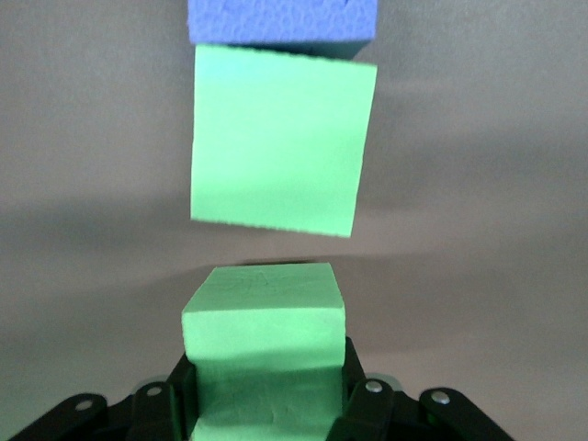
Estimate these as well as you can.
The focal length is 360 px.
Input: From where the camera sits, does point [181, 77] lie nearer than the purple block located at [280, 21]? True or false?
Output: false
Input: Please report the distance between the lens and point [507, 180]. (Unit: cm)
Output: 18.8 cm
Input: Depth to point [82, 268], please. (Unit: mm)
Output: 201 mm
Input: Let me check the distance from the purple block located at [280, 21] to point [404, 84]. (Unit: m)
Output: 0.082 m
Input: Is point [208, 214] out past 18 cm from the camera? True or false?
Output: false
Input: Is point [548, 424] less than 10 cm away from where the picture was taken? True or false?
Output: false
